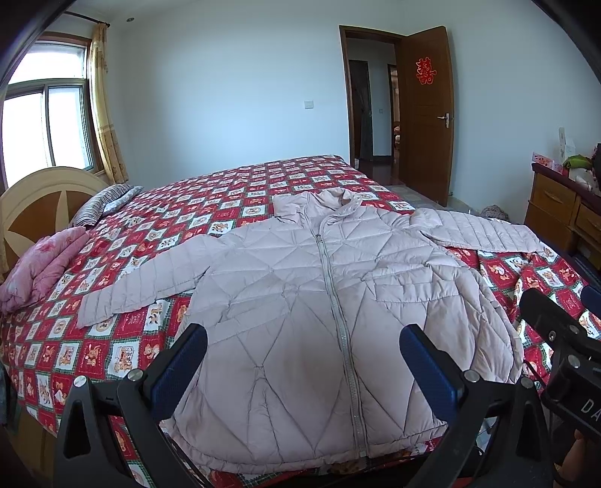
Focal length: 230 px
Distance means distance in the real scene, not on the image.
Point (x=434, y=256) lies at a distance from point (x=400, y=277) of about 3.8 inches.
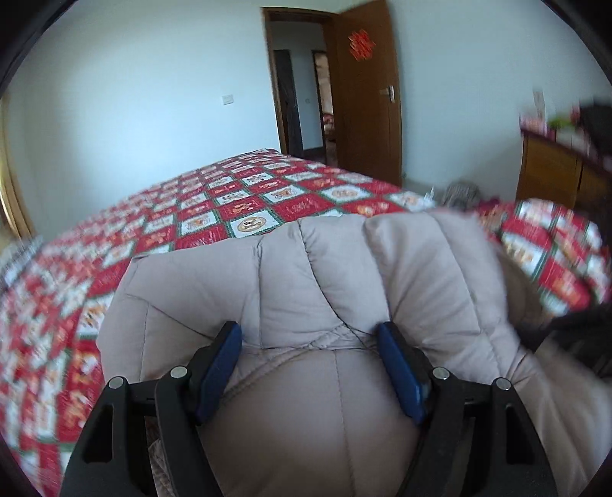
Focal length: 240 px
Point (x=402, y=74) lies at a distance from point (x=229, y=233) of about 83.7 inches.
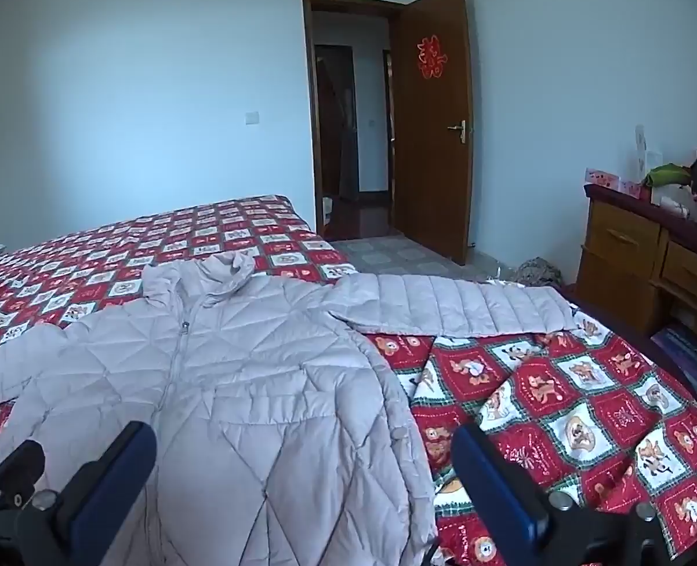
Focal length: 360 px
Point (x=117, y=457) lies at a distance from point (x=21, y=308) of about 36.8 inches.
